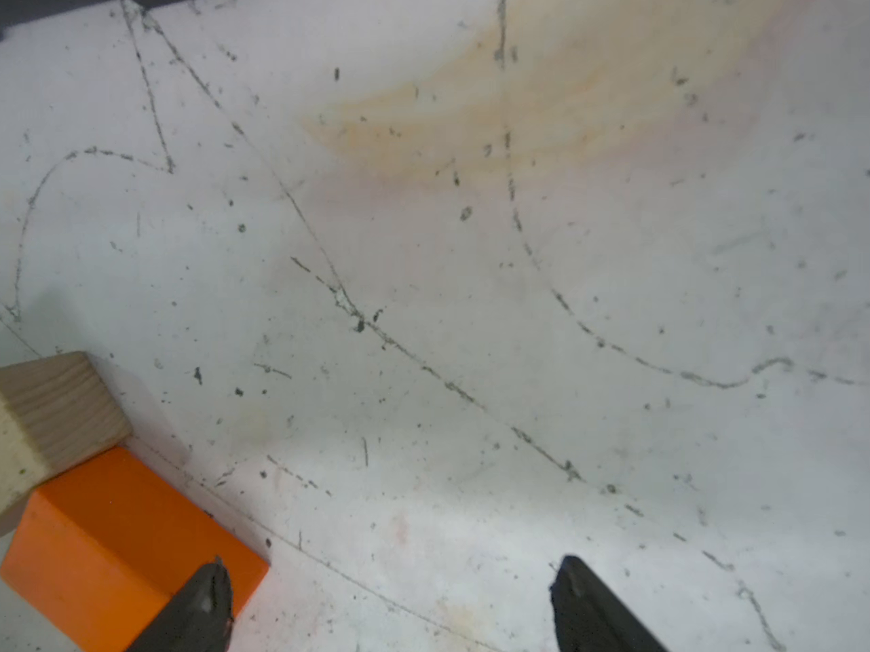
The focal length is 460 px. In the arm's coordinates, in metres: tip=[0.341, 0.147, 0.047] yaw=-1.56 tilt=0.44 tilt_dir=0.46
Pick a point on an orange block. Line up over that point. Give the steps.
Orange block: at (113, 541)
Going straight down, the gripper lands at: (411, 515)
Error right in the image ≈ -0.073 m
Error up in the image ≈ -0.001 m
Image right, in the arm's axes = (cos(yaw), sin(yaw)) = (cos(-1.56), sin(-1.56)) = (0.011, -1.000)
Image up, in the arm's axes = (-sin(yaw), cos(yaw)) = (1.000, 0.011)
Move = error right * image right + error up * image up = -0.073 * (0.011, -1.000) + (-0.001) * (1.000, 0.011) = (-0.002, 0.073) m
Goal = tip + move = (0.341, 0.147) + (-0.002, 0.073) = (0.339, 0.220) m
Length of the move = sqrt((-0.002)^2 + 0.073^2) = 0.073 m
Lined up before the move (within 0.02 m)? 0.073 >= 0.02, so no
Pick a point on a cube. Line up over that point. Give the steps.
Cube: at (36, 416)
Going straight down, the gripper lands at: (411, 515)
Error right in the image ≈ -0.095 m
Error up in the image ≈ 0.028 m
Image right, in the arm's axes = (cos(yaw), sin(yaw)) = (cos(-1.56), sin(-1.56)) = (0.011, -1.000)
Image up, in the arm's axes = (-sin(yaw), cos(yaw)) = (1.000, 0.011)
Move = error right * image right + error up * image up = -0.095 * (0.011, -1.000) + 0.028 * (1.000, 0.011) = (0.027, 0.095) m
Goal = tip + move = (0.341, 0.147) + (0.027, 0.095) = (0.368, 0.242) m
Length of the move = sqrt(0.027^2 + 0.095^2) = 0.099 m
Lined up before the move (within 0.02 m)? 0.099 >= 0.02, so no
